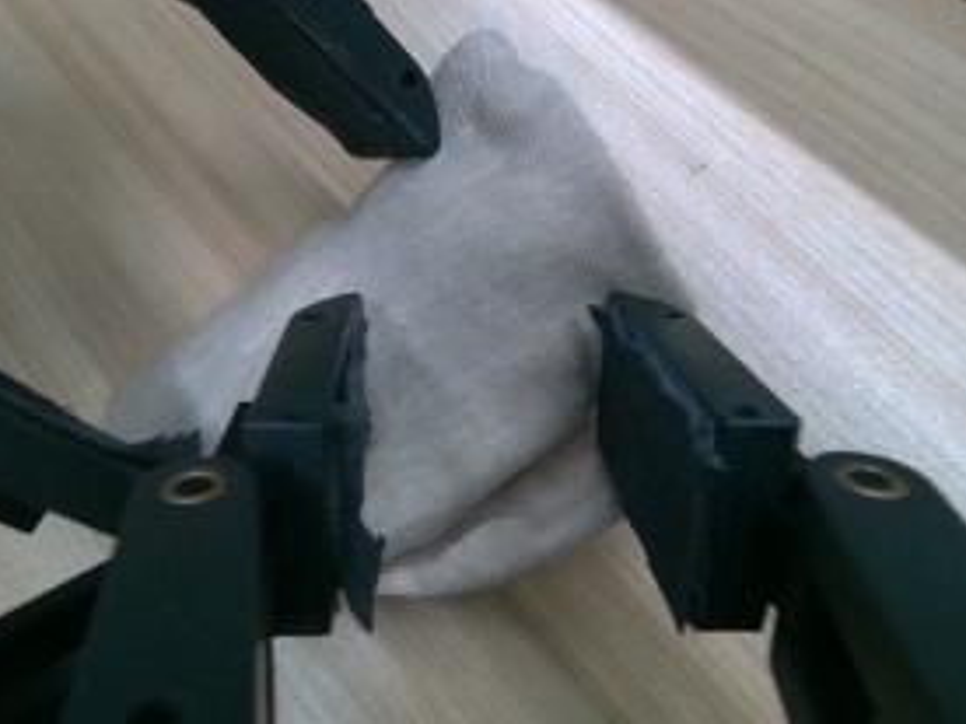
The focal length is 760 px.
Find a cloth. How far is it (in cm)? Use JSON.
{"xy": [488, 239], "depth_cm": 9.0}
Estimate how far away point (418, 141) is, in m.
0.110
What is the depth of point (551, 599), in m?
0.117
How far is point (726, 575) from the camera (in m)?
0.068
